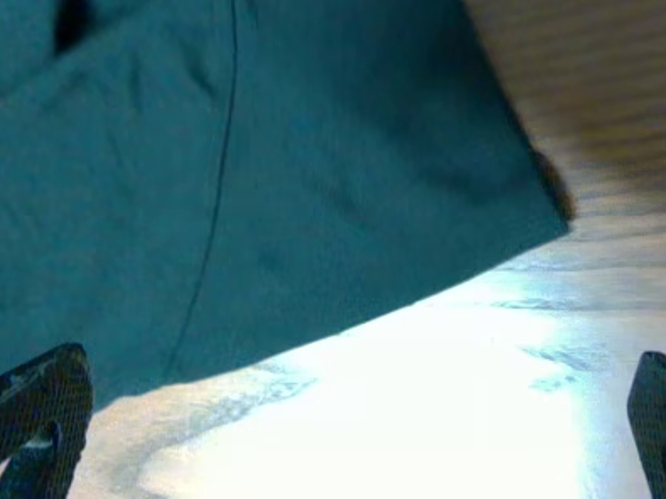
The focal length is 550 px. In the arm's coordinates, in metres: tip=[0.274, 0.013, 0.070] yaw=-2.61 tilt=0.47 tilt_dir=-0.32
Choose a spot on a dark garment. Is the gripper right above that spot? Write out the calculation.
Dark garment: at (181, 159)
Where the gripper would land: (446, 284)
Error right in the picture ≈ -0.098 m
Error up in the picture ≈ 0.038 m
Picture right, in the arm's axes = (cos(yaw), sin(yaw)) = (cos(-2.61), sin(-2.61)) = (-0.862, -0.507)
Picture up, in the arm's axes = (-sin(yaw), cos(yaw)) = (0.507, -0.862)
Move = error right × picture right + error up × picture up = -0.098 × (-0.862, -0.507) + 0.038 × (0.507, -0.862) = (0.104, 0.017) m
Goal = tip + move = (0.274, 0.013) + (0.104, 0.017) = (0.378, 0.030) m
Length of the move = √(0.104² + 0.017²) = 0.105 m
Lined up (within 0.02 m)? 0.105 ≥ 0.02, so no
